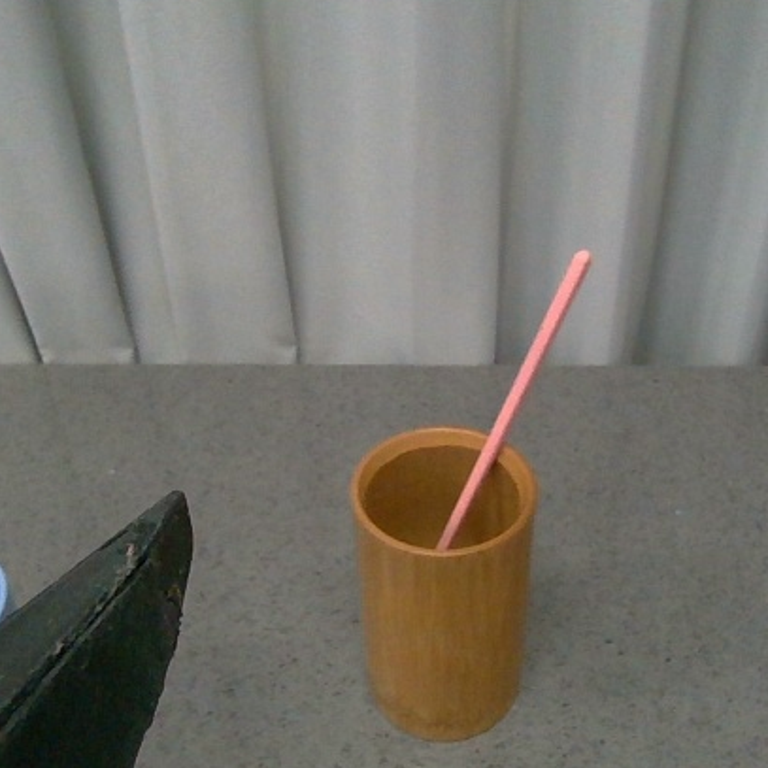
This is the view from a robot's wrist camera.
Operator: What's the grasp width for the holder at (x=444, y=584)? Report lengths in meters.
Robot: 0.071 meters.
